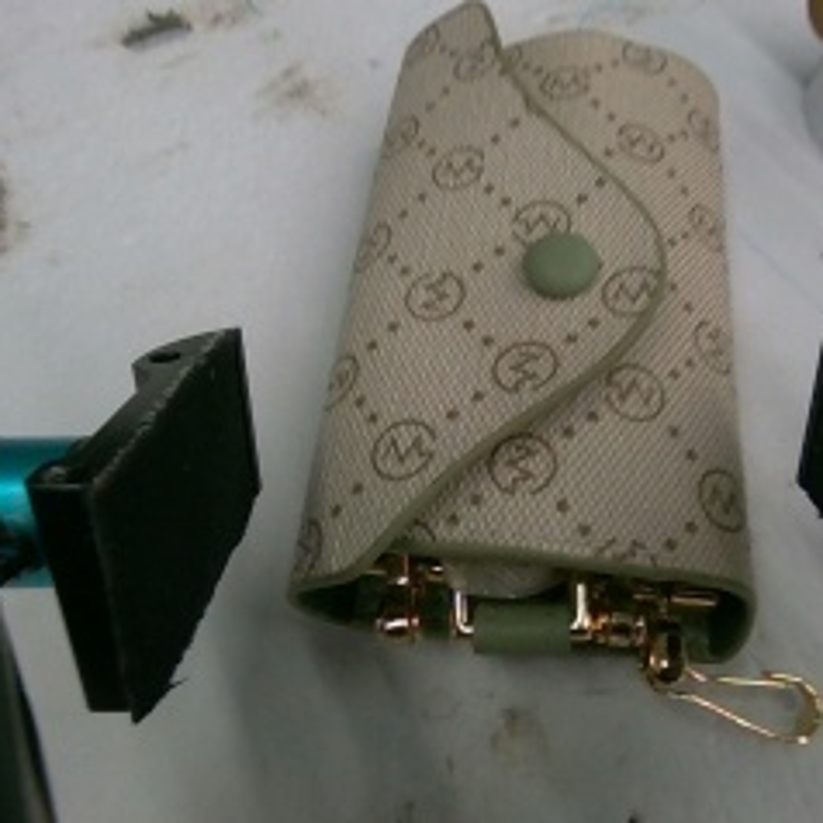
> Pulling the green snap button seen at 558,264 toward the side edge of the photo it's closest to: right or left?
right
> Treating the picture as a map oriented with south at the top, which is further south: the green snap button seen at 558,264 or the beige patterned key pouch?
the green snap button
